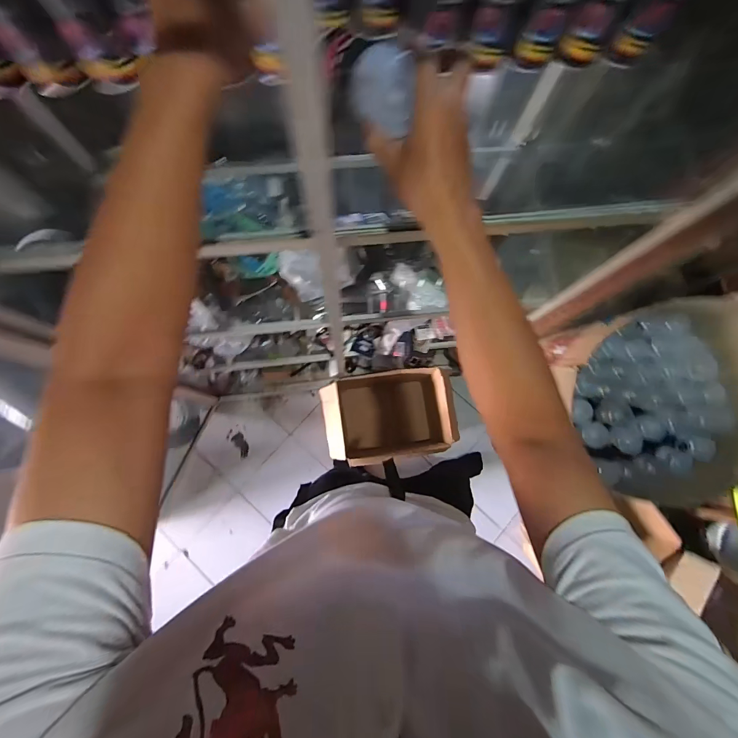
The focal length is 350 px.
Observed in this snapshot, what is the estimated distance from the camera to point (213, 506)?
145.8cm

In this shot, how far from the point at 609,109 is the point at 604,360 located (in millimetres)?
555

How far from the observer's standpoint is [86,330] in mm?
221

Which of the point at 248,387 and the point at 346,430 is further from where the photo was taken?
the point at 346,430

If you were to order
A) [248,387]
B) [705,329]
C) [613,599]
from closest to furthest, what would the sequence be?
[613,599] → [705,329] → [248,387]

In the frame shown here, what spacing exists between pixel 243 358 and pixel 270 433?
39.4 centimetres

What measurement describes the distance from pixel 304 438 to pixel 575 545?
136.1 cm

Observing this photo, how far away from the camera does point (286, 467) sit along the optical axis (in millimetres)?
1517

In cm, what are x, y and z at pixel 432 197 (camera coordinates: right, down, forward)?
(5.8, -15.5, 31.5)

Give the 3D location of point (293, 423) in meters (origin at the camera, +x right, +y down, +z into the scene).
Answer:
(-0.327, 0.236, 1.508)

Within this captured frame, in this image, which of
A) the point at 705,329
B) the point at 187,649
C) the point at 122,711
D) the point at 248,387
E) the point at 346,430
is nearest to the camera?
the point at 122,711

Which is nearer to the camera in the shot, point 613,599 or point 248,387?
point 613,599

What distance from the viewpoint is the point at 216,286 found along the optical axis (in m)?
0.976

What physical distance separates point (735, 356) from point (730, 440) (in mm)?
233

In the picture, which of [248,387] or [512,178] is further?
[248,387]

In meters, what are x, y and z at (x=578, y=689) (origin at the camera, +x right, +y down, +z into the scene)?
(0.119, 0.182, 0.198)

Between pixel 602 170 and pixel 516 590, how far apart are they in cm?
90.4

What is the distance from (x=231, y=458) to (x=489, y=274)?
1438 mm

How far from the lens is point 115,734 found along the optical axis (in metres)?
0.156

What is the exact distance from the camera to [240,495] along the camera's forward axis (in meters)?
1.476

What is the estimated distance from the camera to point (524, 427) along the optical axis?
0.324m

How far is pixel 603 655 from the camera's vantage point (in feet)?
0.703

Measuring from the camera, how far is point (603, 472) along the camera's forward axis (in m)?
0.898
